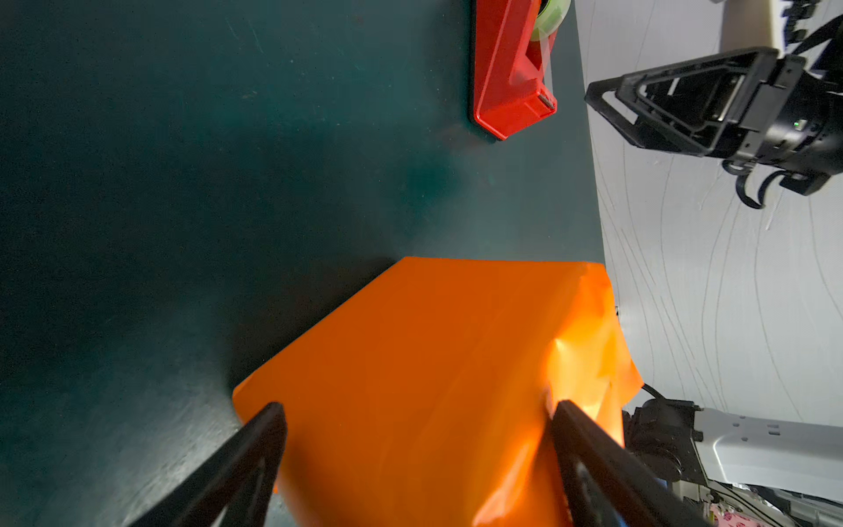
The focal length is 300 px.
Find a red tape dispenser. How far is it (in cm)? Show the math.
Pixel: (516, 26)
Opposite edges: (474, 68), (549, 70)
Size in pixels = sqrt((549 - 474)^2 + (70 - 68)^2) = 75 px
Physical size ≈ 6.9 cm
Depth = focal length * physical size / size in pixels = 300 * 6.9 / 75 = 27.6 cm
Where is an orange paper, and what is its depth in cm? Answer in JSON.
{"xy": [419, 387], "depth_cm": 10.3}
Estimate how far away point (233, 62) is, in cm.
14.6
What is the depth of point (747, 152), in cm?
20.5
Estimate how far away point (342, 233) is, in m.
0.187
